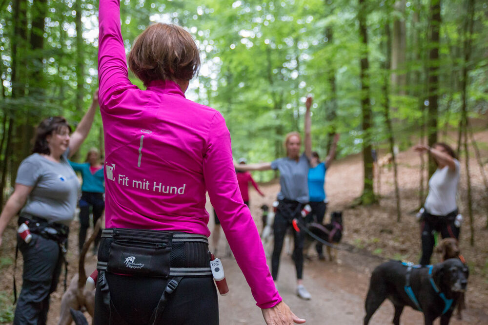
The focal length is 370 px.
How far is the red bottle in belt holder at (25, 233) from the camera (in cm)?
290.2
